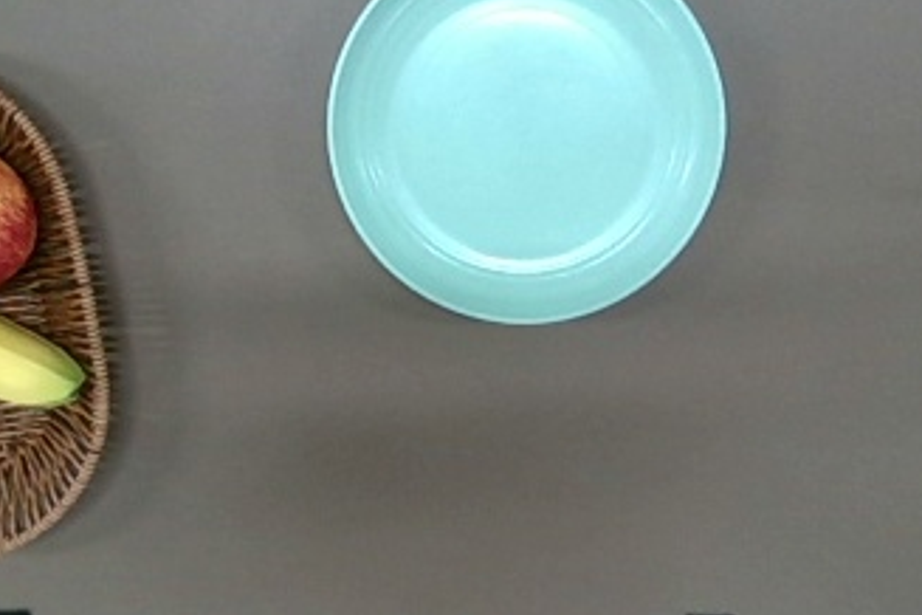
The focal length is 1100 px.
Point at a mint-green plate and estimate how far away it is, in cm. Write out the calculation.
Pixel: (525, 97)
Edges: (328, 125), (726, 125)
Size in the image = 726 - 328 = 398 px
Physical size ≈ 19.7 cm
Distance = focal length · physical size / size in the image = 1100 · 19.7 / 398 = 54.4 cm
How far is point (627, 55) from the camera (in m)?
0.552
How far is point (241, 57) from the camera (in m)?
0.567
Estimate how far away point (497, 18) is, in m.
0.552
